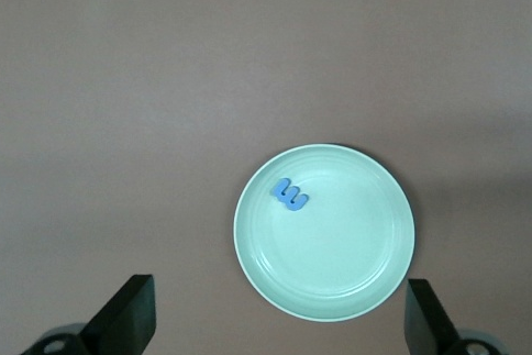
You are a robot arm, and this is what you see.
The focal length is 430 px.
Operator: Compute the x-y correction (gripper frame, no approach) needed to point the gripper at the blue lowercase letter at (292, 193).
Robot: Left 8 millimeters / down 30 millimeters
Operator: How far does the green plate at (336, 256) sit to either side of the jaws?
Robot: Right 43 millimeters
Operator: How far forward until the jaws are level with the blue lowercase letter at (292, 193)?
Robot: Around 326 millimeters
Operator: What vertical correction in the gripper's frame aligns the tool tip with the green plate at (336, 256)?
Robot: Down 103 millimeters
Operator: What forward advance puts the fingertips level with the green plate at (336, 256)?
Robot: Around 321 millimeters
